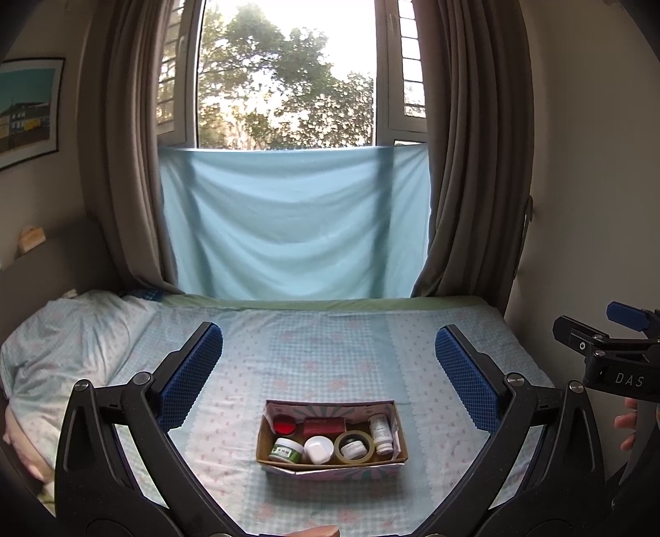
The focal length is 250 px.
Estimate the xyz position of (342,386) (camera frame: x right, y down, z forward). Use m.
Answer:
(0.038, 0.391, 0.678)

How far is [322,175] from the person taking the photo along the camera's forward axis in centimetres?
106.5

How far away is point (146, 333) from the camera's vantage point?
2.633 ft

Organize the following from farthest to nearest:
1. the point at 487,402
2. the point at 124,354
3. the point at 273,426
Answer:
the point at 124,354 > the point at 273,426 > the point at 487,402

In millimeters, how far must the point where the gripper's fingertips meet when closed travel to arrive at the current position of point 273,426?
567

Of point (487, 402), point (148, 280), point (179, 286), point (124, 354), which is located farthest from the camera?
point (179, 286)

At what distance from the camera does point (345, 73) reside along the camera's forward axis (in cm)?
92.8

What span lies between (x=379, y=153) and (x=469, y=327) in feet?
2.665

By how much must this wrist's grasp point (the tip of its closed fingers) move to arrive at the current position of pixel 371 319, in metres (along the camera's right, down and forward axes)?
(0.158, 0.219, 0.819)

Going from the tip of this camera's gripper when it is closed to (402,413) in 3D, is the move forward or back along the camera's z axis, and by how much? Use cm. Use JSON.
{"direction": "forward", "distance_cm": 44.9}

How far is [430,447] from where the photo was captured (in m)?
0.469

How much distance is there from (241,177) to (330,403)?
0.961 meters

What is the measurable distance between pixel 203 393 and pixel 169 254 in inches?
30.53

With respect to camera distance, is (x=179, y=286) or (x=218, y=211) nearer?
(x=218, y=211)

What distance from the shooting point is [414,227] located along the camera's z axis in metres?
1.167

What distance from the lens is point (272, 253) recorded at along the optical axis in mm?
1207

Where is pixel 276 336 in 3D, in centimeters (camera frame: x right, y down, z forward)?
(-19.4, 29.9, 86.5)

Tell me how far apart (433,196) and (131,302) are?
136.7 cm

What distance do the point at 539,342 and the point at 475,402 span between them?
1.152m

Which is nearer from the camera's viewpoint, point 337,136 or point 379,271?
point 337,136

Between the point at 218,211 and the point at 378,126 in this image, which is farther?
the point at 218,211

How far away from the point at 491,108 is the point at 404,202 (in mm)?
589

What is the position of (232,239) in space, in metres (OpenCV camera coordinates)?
(-0.474, -0.069, 1.177)

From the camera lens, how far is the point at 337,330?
2.943 ft

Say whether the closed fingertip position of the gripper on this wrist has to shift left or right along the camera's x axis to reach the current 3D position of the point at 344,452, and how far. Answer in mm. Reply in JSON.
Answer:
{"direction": "right", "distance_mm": 34}

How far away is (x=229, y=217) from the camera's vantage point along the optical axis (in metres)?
1.132

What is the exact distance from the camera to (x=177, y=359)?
83 millimetres
